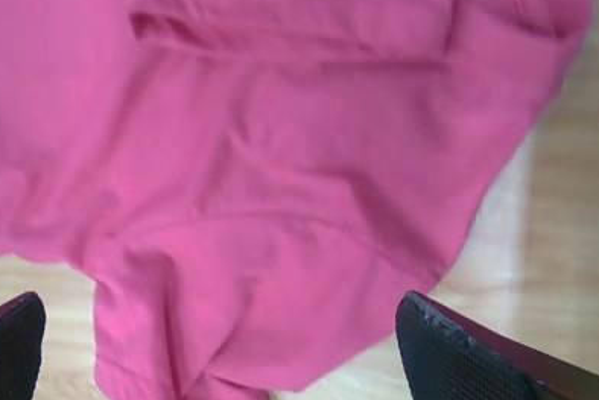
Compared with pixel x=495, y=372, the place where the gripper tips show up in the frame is higher.
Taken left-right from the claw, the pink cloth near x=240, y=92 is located 8mm right.
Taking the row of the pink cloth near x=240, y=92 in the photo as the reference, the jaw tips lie below it.
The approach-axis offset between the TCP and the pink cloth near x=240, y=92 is 158mm.
